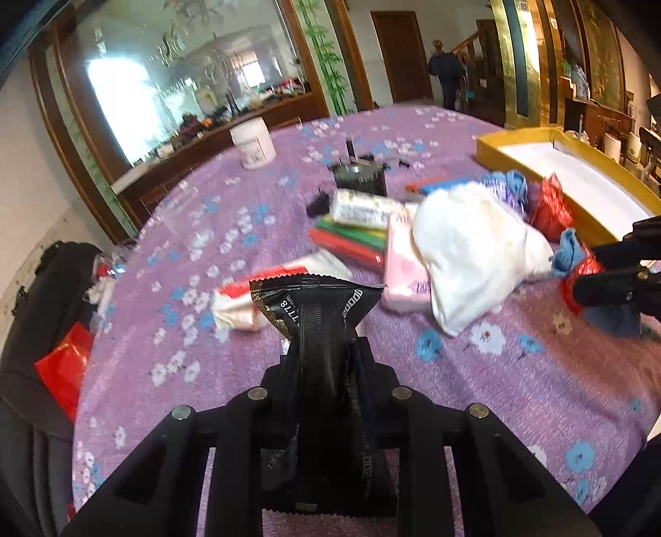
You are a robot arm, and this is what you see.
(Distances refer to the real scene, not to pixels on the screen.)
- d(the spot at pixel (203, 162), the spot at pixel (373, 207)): 1189 millimeters
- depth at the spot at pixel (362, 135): 525 millimeters
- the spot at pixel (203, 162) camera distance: 1059 millimeters
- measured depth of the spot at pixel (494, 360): 140 millimeters
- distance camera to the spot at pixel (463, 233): 148 millimeters
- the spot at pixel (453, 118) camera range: 513 millimeters
